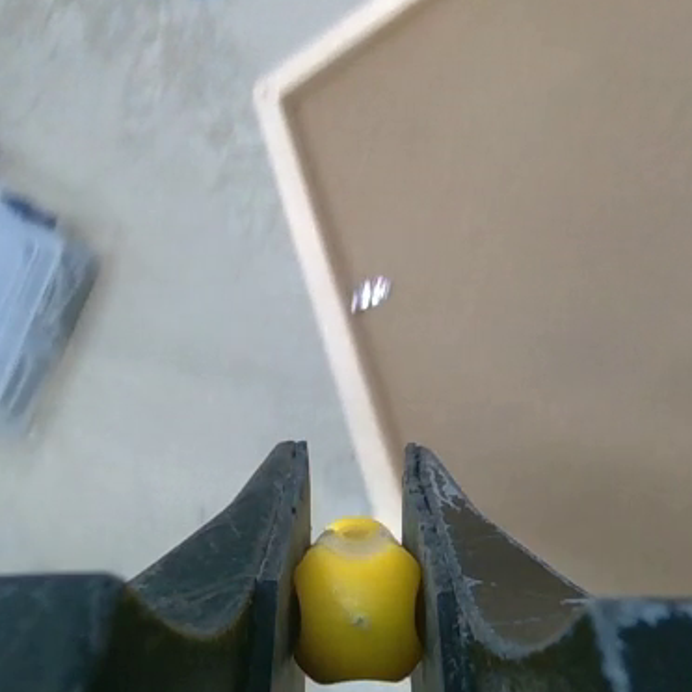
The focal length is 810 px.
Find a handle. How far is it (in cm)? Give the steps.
Location: (358, 611)
Edges: (355, 518), (359, 679)
Size in pixels = sqrt((359 - 355)^2 + (679 - 518)^2) = 161 px
Actual size: about 1.9 cm
Distance = focal length * actual size / size in pixels = 810 * 1.9 / 161 = 9.6 cm
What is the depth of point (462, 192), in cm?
33.9
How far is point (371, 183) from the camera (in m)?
0.37
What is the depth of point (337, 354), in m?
0.37
